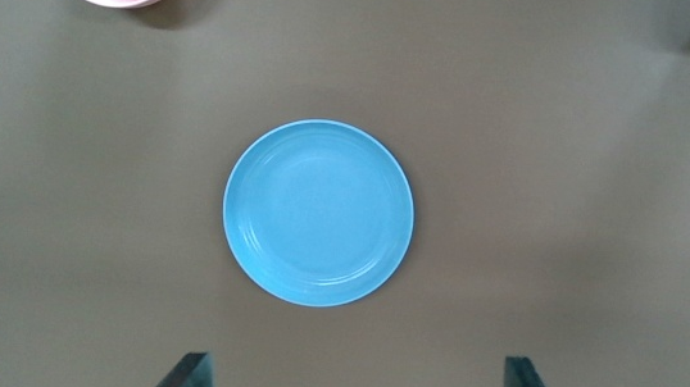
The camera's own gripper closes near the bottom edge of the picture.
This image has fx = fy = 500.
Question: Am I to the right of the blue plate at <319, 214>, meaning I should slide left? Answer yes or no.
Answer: Yes.

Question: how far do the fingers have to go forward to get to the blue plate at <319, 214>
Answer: 37.9 cm.

